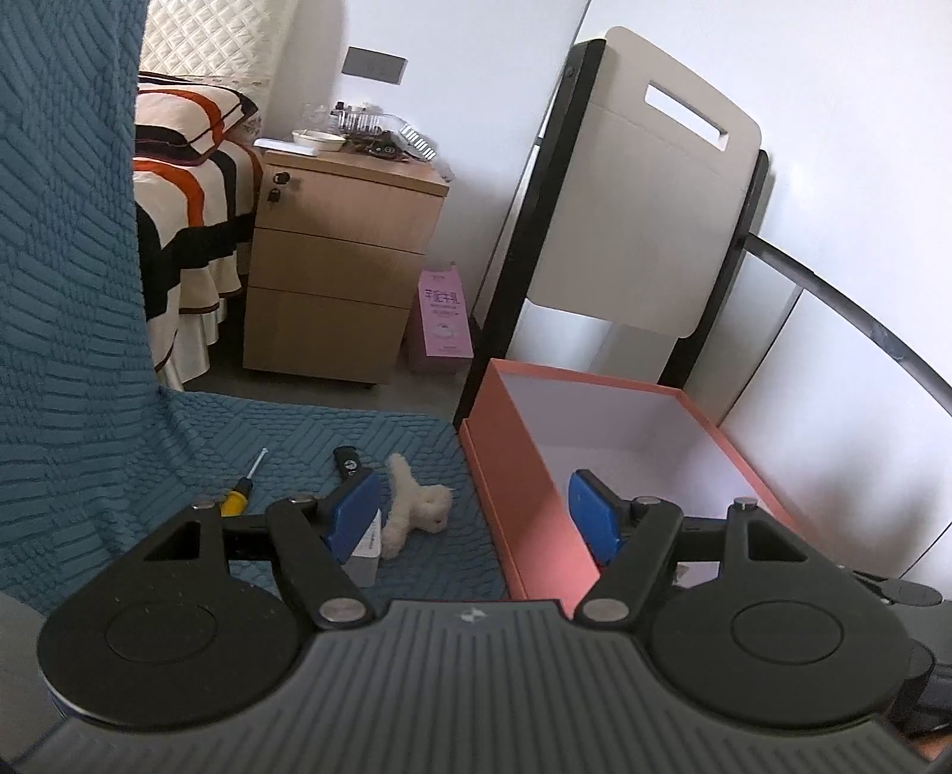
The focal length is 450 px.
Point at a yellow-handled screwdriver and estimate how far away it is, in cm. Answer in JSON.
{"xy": [239, 498], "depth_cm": 35.0}
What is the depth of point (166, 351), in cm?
51.7
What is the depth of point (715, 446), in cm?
52.4
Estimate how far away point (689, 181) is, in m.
0.48
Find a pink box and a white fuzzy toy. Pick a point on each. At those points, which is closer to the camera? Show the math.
Pink box: pixel (438, 328), depth: about 134.1 cm
White fuzzy toy: pixel (417, 506), depth: about 38.9 cm
Comparison: 38.9 < 134.1
Closer to the camera: white fuzzy toy
